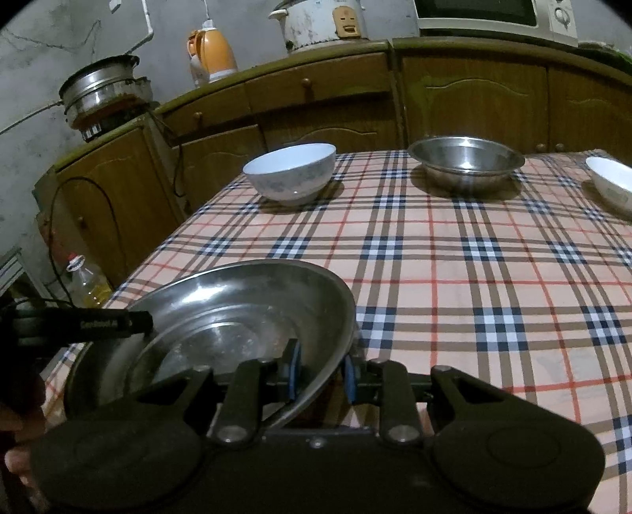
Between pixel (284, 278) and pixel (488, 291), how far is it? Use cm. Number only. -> 16.2
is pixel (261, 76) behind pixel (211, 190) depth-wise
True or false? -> False.
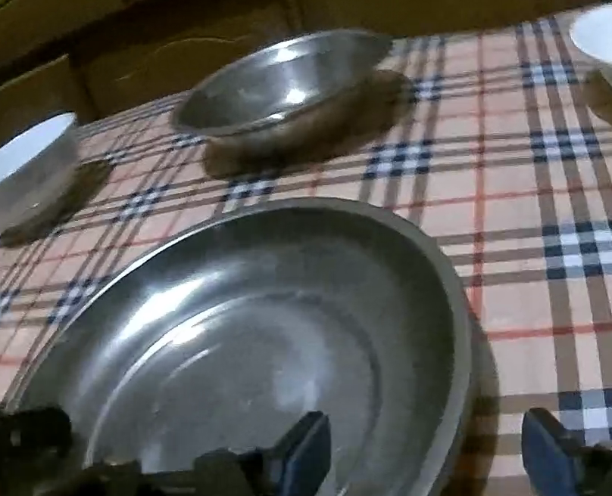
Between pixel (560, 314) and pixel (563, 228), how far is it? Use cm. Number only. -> 5.7
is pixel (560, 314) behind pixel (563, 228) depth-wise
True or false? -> False.
